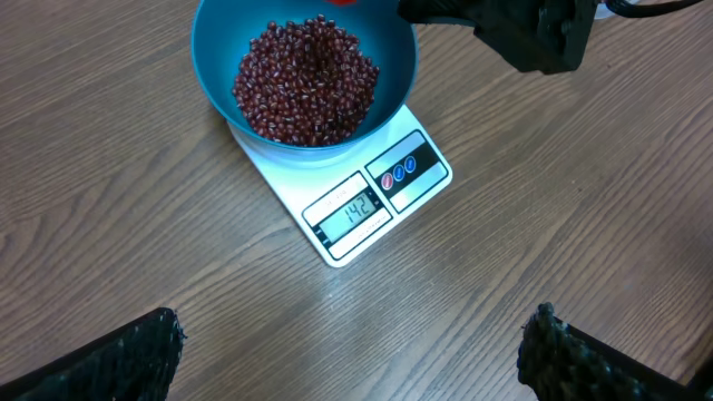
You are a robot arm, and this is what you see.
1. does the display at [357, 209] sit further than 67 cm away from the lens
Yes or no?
no
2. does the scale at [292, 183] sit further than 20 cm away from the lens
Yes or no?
yes
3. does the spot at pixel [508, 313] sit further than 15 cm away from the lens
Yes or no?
yes
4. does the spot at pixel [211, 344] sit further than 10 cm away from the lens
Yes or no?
yes
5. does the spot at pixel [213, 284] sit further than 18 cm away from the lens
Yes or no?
yes
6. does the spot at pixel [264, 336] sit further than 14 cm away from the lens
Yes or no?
yes
